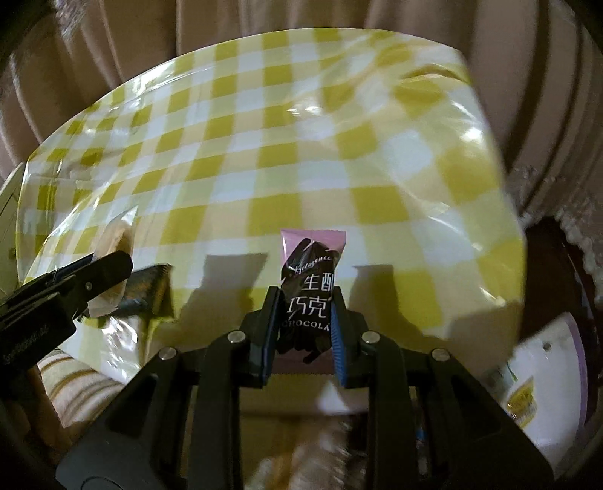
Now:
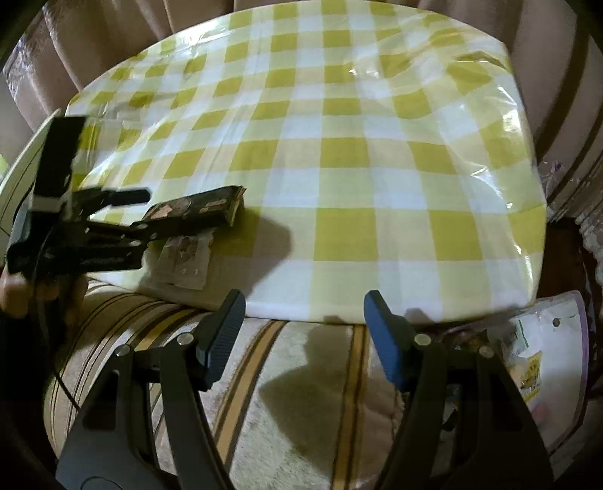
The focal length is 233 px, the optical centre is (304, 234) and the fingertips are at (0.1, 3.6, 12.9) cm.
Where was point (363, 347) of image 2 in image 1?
[292, 438]
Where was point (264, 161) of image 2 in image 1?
[191, 233]
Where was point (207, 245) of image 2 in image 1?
[138, 330]
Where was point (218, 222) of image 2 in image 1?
[141, 309]
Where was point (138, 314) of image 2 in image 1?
[95, 392]
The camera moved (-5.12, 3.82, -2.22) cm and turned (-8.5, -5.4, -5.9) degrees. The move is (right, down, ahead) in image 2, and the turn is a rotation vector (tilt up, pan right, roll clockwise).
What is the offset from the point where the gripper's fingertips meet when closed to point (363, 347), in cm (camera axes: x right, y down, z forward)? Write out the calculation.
Match in image 1: (292, 438)
Lens distortion: too large to triangulate
Depth ≈ 15.0 cm
Right of the camera ≈ 4.2 cm
Down from the camera ≈ 8.1 cm
From the fingertips = (right, down, depth) - fingertips = (4.2, 8.1, 15.0) - (0.1, 3.6, 12.9) = (4.1, 4.5, 2.1) cm
Would the fingertips close on that exact spot? no
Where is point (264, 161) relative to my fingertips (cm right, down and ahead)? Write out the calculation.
Match in image 1: (191, 233)
Lens distortion: too large to triangulate
Depth ≈ 26.7 cm
Right of the camera ≈ -4.8 cm
Down from the camera ≈ -8.8 cm
From the fingertips = (right, down, depth) - fingertips = (-4.8, -8.8, 26.7) - (0.1, 3.6, 12.9) = (-4.9, -12.4, 13.8) cm
Would the fingertips close on that exact spot? no
